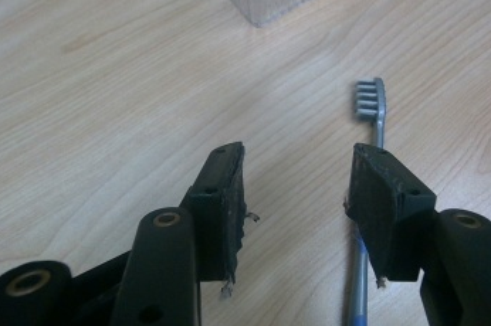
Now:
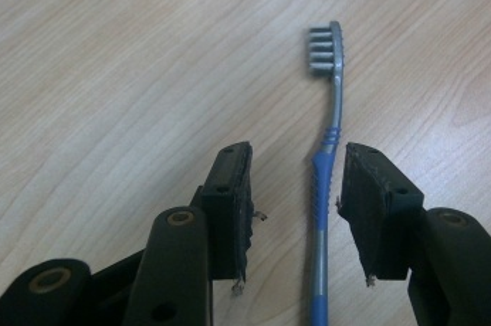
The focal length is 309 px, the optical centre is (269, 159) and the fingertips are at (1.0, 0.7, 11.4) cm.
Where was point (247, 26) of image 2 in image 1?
[304, 75]
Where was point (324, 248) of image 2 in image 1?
[364, 270]
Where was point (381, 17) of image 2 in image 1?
[415, 79]
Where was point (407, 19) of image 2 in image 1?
[437, 81]
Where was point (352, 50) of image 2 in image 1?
[391, 102]
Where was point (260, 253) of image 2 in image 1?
[303, 272]
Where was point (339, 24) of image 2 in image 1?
[382, 80]
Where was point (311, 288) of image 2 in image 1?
[351, 308]
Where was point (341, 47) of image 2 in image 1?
[383, 98]
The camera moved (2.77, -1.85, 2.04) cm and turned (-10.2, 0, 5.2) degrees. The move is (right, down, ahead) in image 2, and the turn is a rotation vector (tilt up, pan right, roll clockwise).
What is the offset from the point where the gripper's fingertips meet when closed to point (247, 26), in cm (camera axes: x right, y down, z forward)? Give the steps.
In image 1: (304, 75)
Lens distortion: small
Without the rotation = (304, 75) rotated by (10.2, 0, -5.2) degrees = (296, 9)
Disparity in x = 296 - 247 = 49 px
Pixels from centre = 296 - 269 = 27 px
Depth = (focal length * move right - pixels from centre * move ahead) / disparity = (309 * 2.77 - 27 * 2.04) / 49 = (855.93 - 55.08) / 49 = 800.85 / 49 = 16.3 cm
Right of the camera = (x - centre x) * depth / focal length = (247 - 269) * 16.3 / 309 = -1.2 cm
Down from the camera = (y - centre y) * depth / focal length = (26 - 159) * 16.3 / 309 = -7.0 cm
Offset = (right, down, depth) - fingertips = (-1.2, -7.0, 16.3) - (1.0, 0.7, 11.4) = (-2.2, -7.7, 4.9) cm
Between the fingers? no
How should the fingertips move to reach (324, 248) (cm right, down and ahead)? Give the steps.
In image 1: (364, 270)
Lens distortion: small
Without the rotation = (364, 270) rotated by (10.2, 0, -5.2) degrees = (367, 203)
Disparity in y = 203 - 248 = -45 px
Pixels from centre = 203 - 159 = 44 px
Depth = (focal length * move down - pixels from centre * move ahead) / disparity = (309 * (-1.85) - 44 * 2.04) / (-45) = (-571.65 - 89.76) / (-45) = -661.41 / (-45) = 14.7 cm
Right of the camera = (x - centre x) * depth / focal length = (324 - 269) * 14.7 / 309 = 2.6 cm
Down from the camera = (y - centre y) * depth / focal length = (248 - 159) * 14.7 / 309 = 4.2 cm
Offset = (right, down, depth) - fingertips = (2.6, 4.2, 14.7) - (1.0, 0.7, 11.4) = (1.6, 3.5, 3.3) cm
Between the fingers? no
